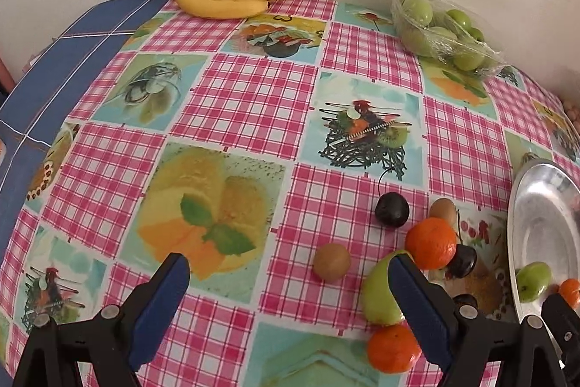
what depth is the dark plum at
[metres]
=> 0.189
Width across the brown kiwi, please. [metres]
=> 0.026
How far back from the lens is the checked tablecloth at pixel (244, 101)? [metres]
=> 0.258
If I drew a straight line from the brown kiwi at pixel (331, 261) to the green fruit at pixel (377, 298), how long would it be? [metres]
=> 0.040
